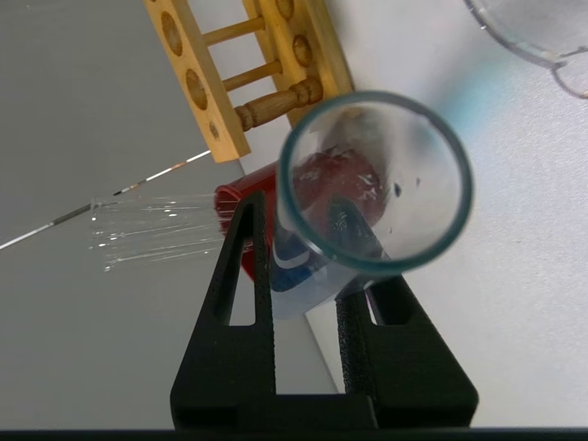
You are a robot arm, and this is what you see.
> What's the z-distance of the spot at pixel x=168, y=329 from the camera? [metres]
0.422 m.
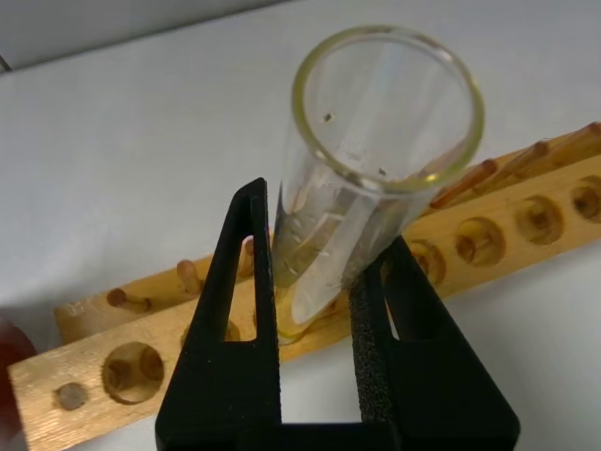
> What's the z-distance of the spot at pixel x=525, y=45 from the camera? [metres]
0.348 m.
